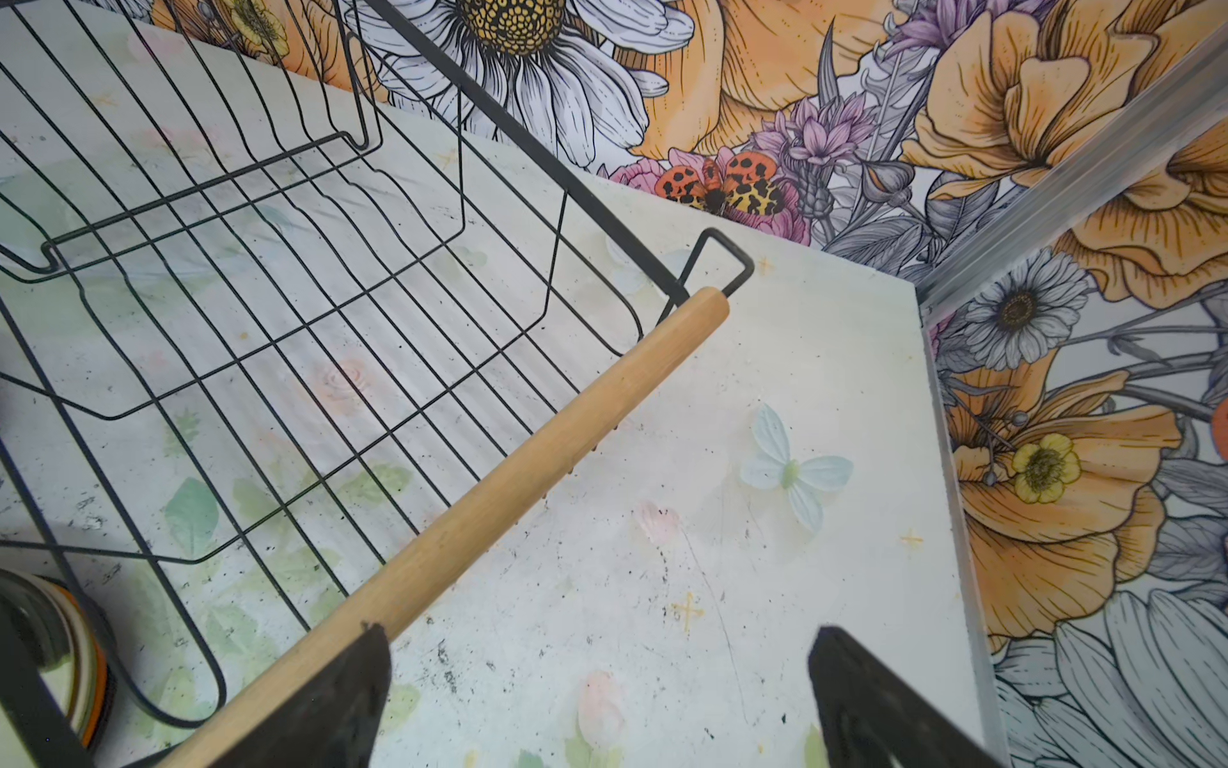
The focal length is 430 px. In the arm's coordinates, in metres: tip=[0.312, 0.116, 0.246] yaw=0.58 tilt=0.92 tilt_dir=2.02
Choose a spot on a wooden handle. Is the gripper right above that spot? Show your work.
Wooden handle: at (428, 566)
Spot straight below the gripper: (540, 635)
Gap right in the image ~ -0.045 m
Gap up in the image ~ 0.021 m
Image right, in the arm's axes = (cos(yaw), sin(yaw)) = (cos(0.58), sin(0.58)) = (0.836, 0.548)
Image up, in the arm's axes = (-sin(yaw), cos(yaw)) = (-0.548, 0.836)
Move = gap right * image right + gap up * image up = -0.045 * (0.836, 0.548) + 0.021 * (-0.548, 0.836) = (-0.049, -0.007) m
New position = tip + move = (0.312, 0.116) + (-0.049, -0.007) = (0.263, 0.109) m
Length of the move = sqrt((-0.049)**2 + (-0.007)**2) = 0.049 m
Lined up (within 0.02 m)? 0.049 >= 0.02, so no
